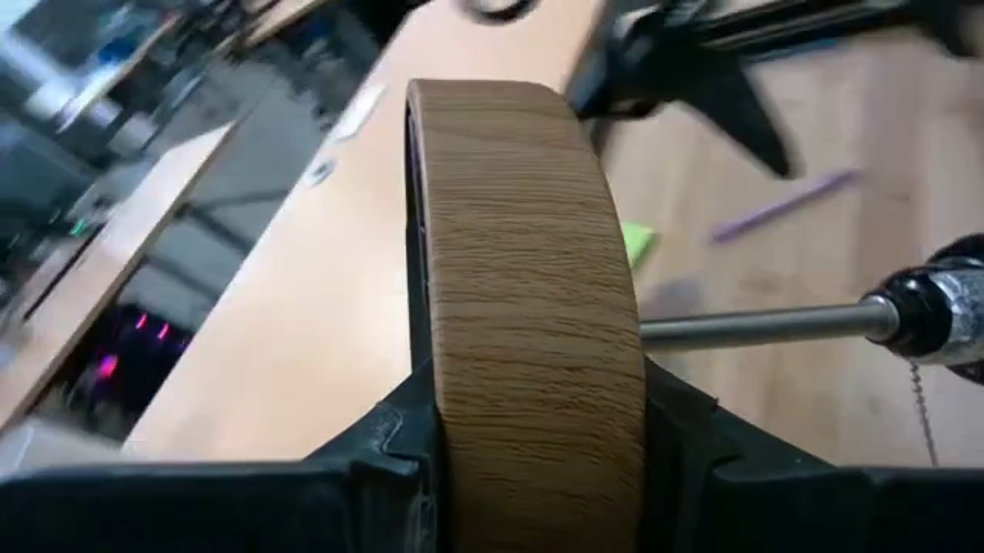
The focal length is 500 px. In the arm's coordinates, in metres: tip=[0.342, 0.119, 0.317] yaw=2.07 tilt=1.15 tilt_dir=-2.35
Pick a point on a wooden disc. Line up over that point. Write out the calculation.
Wooden disc: pixel (534, 320)
Spot straight below the gripper: (541, 368)
Gap right in the picture: about 0.015 m
Gap up in the picture: about -0.010 m (measured parallel to the ground, though from here the point appears above the landing spot)
Picture right, in the arm's axes = (cos(yaw), sin(yaw)) = (cos(2.07), sin(2.07)) = (-0.479, 0.878)
Picture up, in the arm's axes = (-sin(yaw), cos(yaw)) = (-0.878, -0.479)
Move = gap right * picture right + gap up * picture up = 0.015 * (-0.479, 0.878) + (-0.010) * (-0.878, -0.479) = (0.002, 0.018) m
New position = tip + move = (0.342, 0.119) + (0.002, 0.018) = (0.344, 0.137) m
Distance to move = sqrt(0.002^2 + 0.018^2) = 0.018 m
Lined up before moving (within 0.02 m)? 0.018 < 0.02, so yes
